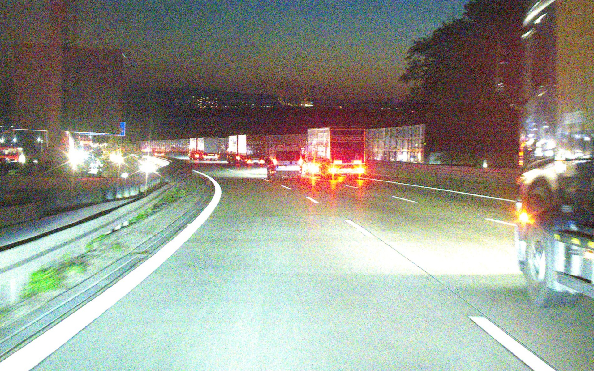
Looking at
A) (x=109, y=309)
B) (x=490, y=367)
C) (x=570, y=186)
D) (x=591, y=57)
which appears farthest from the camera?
(x=109, y=309)

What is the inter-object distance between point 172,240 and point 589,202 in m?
13.0

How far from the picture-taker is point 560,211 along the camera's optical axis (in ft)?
34.4

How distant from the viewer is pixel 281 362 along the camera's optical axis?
833 centimetres

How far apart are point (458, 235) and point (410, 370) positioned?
1472cm

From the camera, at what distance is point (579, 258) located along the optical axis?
9.78 metres

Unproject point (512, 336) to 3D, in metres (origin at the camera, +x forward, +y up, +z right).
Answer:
(9.49, -1.38, 1.95)

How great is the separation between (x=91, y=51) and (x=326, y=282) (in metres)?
10.7

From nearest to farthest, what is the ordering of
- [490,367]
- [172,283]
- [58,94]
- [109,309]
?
1. [490,367]
2. [109,309]
3. [172,283]
4. [58,94]

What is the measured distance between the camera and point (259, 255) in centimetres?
1777

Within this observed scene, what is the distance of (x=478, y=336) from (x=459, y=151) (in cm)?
7135

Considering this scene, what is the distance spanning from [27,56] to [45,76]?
594mm

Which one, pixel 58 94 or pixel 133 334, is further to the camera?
pixel 58 94

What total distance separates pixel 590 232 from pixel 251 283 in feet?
17.4

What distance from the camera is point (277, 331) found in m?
9.74

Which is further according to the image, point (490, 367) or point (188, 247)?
point (188, 247)

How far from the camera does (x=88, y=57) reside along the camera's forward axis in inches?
890

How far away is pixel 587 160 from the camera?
983 cm

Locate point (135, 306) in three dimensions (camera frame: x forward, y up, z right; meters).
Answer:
(11.48, -1.34, -1.72)

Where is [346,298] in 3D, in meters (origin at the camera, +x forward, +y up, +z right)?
(12.04, -1.32, 0.58)

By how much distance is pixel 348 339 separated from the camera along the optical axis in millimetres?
9294

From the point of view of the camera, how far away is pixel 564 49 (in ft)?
34.9
